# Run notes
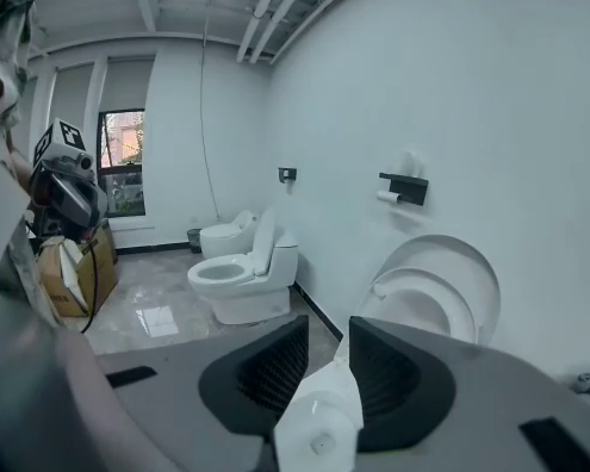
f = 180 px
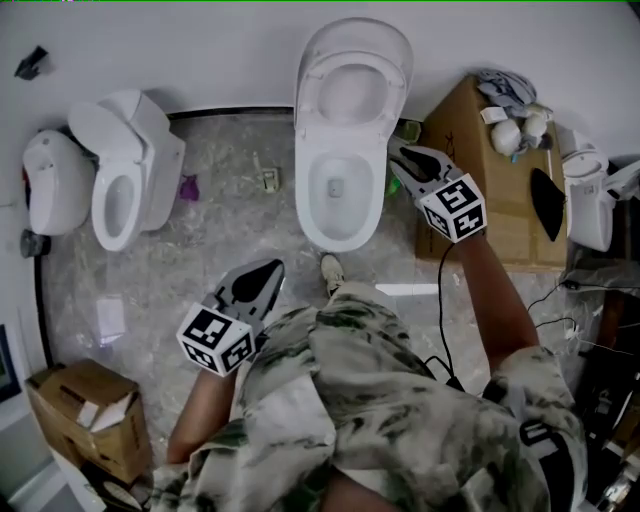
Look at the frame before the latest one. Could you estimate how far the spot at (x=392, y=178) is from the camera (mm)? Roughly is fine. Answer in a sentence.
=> The range from the camera to the spot at (x=392, y=178) is 597 millimeters.
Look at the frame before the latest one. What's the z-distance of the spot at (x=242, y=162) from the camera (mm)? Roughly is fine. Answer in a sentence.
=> The spot at (x=242, y=162) lies at roughly 2386 millimeters from the camera.
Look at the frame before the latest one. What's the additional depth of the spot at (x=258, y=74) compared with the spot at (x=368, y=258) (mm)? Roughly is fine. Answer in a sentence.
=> Relative to the spot at (x=368, y=258), the spot at (x=258, y=74) is further back by 1091 millimeters.
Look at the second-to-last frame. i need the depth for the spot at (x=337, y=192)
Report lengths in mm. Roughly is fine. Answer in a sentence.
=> Looking through the camera, the spot at (x=337, y=192) is about 1063 millimeters away.
